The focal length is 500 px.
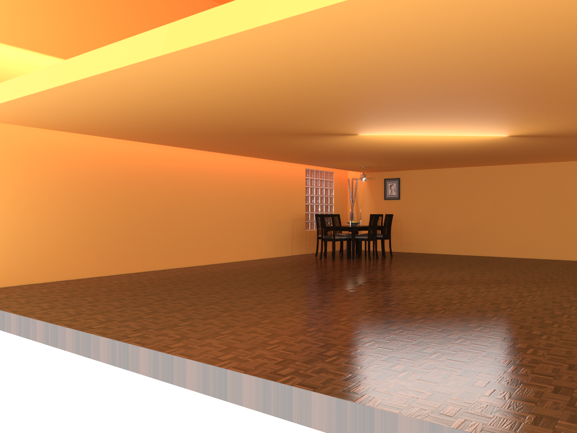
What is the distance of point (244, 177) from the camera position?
8.55m

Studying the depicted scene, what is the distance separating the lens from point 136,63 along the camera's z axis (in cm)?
304

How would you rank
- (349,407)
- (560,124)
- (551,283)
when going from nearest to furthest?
(349,407), (560,124), (551,283)

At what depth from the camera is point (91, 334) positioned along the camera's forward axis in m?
3.33

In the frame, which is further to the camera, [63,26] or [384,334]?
[63,26]

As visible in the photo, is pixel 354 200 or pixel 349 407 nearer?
pixel 349 407

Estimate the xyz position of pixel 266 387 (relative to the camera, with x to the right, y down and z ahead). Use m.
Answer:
(-0.10, 0.82, 2.41)

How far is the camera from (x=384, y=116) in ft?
15.4

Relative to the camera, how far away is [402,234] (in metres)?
10.5

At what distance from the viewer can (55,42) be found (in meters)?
5.91

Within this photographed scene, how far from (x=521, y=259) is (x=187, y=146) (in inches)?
240

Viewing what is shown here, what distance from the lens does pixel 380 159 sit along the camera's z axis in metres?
8.41

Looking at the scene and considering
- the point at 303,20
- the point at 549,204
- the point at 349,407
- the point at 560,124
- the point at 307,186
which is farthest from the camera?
the point at 307,186

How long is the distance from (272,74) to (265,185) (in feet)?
18.8

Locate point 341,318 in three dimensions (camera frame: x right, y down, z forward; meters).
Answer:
(0.40, 0.78, 3.84)

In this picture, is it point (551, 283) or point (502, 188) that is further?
point (502, 188)

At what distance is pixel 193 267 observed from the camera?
7476mm

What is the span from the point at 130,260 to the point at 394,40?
515 cm

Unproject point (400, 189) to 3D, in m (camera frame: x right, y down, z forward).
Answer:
(2.37, -0.58, 10.56)

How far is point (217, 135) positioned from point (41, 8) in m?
2.50

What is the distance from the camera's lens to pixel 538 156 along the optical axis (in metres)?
7.91

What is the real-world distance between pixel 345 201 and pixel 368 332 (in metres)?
8.00

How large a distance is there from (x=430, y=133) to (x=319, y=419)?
4.19 metres
